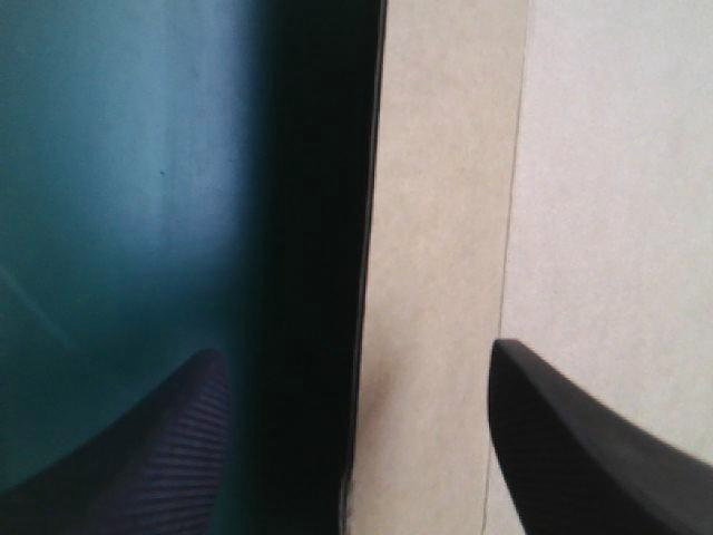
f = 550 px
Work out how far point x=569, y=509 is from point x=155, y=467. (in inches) around 2.4in
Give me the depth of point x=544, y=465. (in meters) around 0.091m
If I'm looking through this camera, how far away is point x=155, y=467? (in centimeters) around 8.0cm
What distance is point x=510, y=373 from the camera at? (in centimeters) around 10.3cm
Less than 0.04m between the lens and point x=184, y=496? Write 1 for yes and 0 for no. 0
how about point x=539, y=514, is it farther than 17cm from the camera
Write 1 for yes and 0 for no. 0
